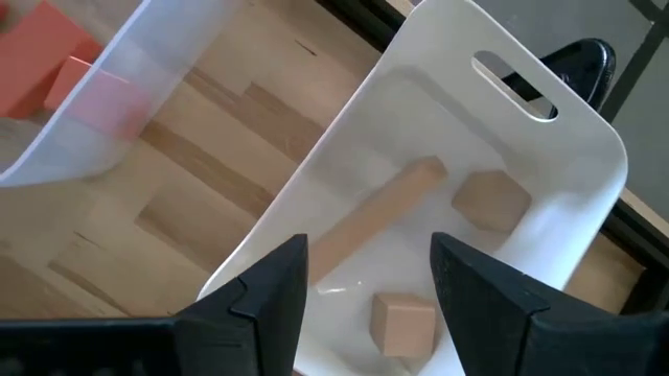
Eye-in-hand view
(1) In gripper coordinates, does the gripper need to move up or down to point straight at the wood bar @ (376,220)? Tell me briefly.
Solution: Move the gripper down.
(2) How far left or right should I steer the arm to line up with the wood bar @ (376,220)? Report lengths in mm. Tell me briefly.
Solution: My estimate is 12 millimetres right.
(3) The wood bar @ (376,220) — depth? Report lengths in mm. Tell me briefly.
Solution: The wood bar @ (376,220) sits about 219 millimetres away.
